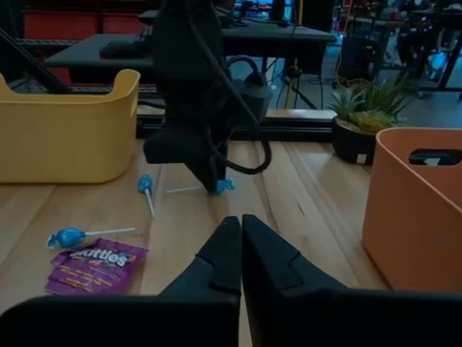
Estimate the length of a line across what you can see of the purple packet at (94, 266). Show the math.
Real span: about 7.4 cm
Opposite edges: (53, 266), (134, 266)
Apparent span = 134 - 53 = 81 px
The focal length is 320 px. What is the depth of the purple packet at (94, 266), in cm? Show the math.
Distance = focal length * real span / apparent span = 320 * 7.4 / 81 = 29.2 cm
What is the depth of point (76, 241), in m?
0.316
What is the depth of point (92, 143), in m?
0.385
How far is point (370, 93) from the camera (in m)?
0.500
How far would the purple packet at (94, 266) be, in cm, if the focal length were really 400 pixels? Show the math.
Distance = focal length * real span / apparent span = 400 * 7.4 / 81 = 36.5 cm
